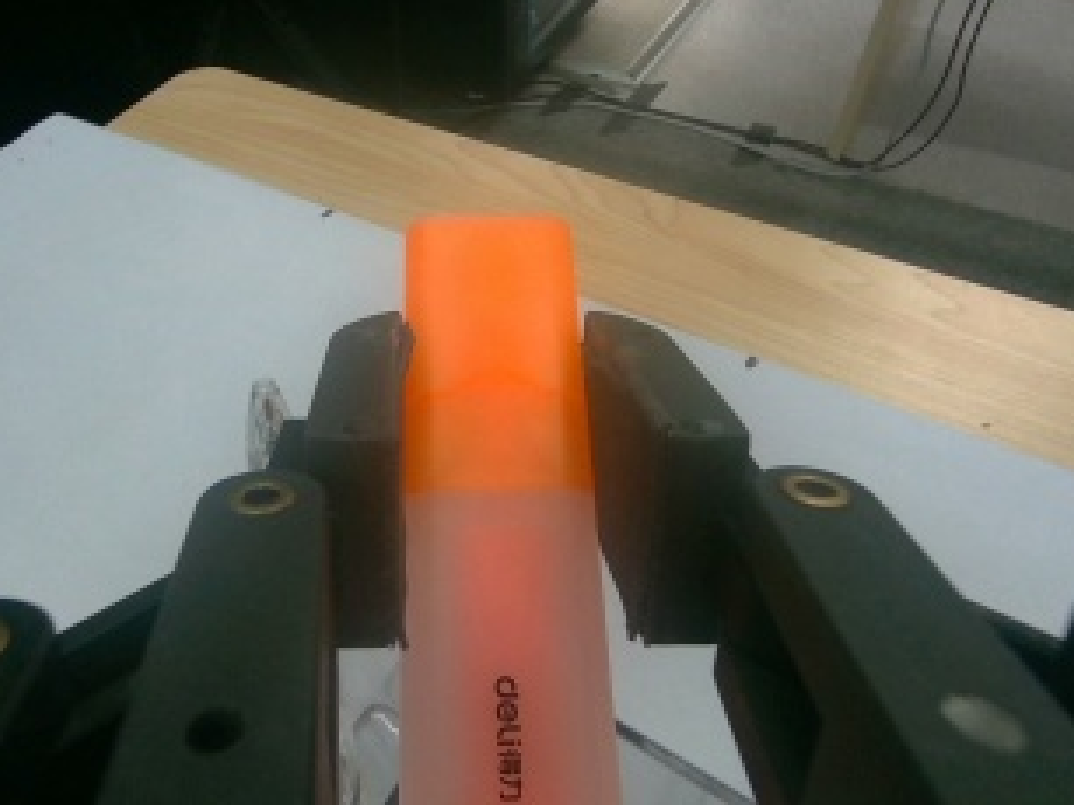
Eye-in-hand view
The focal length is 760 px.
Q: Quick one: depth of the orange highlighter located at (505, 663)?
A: 3 in
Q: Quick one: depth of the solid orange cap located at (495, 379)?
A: 3 in
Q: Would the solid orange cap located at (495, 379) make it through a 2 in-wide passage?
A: yes
